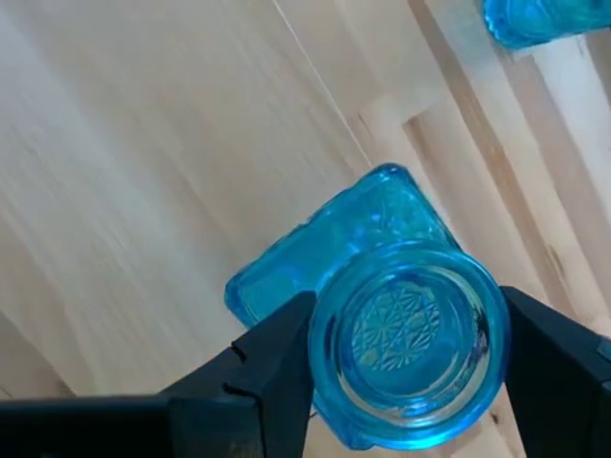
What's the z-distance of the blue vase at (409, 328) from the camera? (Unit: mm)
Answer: 95 millimeters.
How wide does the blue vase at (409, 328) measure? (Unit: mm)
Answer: 42 millimeters.
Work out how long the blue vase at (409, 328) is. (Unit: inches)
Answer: 2.6 inches.
